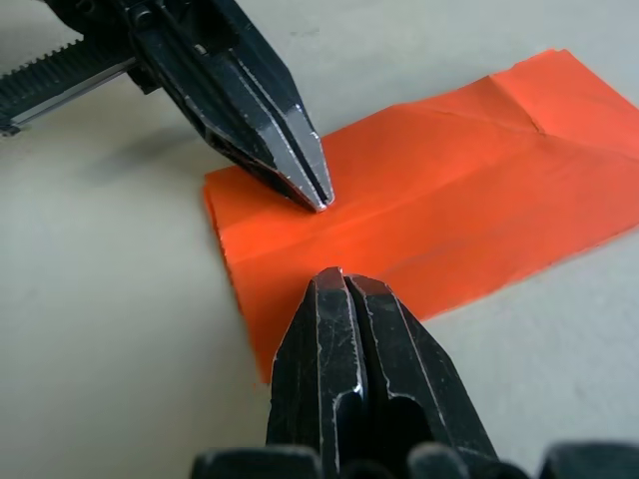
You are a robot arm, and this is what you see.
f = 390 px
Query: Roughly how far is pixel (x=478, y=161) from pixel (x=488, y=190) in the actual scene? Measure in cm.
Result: 1.1
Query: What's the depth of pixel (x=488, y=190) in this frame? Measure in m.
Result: 0.118
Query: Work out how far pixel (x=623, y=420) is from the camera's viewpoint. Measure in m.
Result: 0.087
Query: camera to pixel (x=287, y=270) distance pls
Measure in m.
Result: 0.112
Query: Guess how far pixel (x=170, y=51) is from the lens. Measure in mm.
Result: 113
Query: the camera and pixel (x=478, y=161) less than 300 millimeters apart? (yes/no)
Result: Yes
